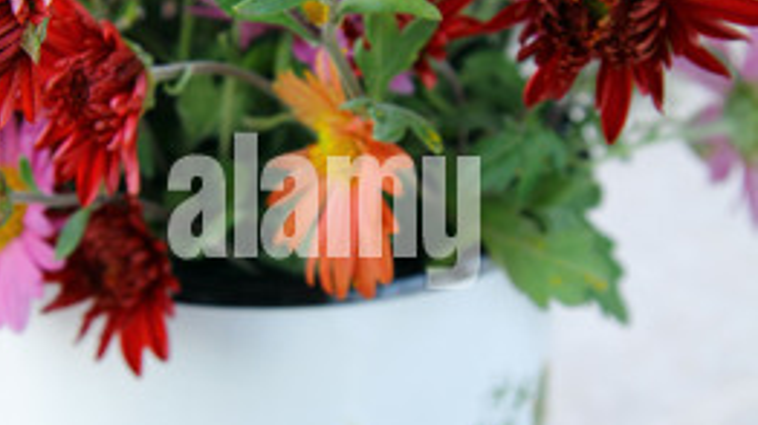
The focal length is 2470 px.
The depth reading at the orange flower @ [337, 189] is 386mm.
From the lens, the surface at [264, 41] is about 439mm away.
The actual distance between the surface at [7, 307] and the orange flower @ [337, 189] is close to 68mm.
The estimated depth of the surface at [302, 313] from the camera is 441mm.
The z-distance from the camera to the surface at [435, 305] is 454mm.
